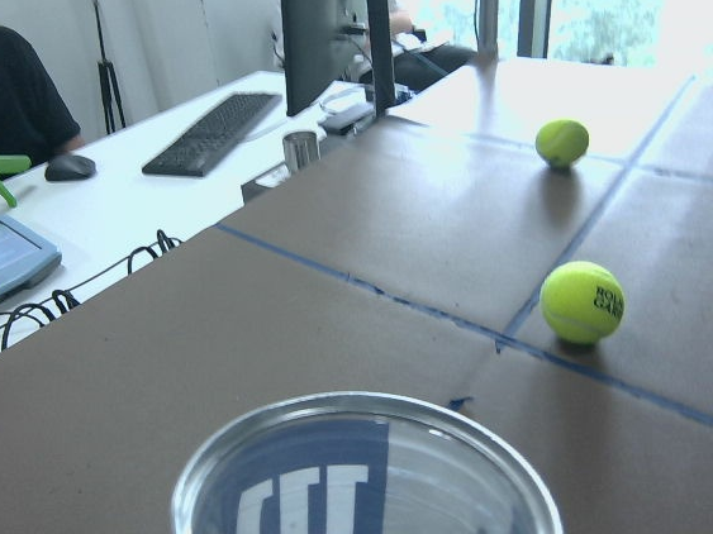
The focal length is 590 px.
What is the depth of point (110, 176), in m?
1.17
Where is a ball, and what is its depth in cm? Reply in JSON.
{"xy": [581, 299], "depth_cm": 48.9}
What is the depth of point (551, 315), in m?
0.51
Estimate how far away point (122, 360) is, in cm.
56.7
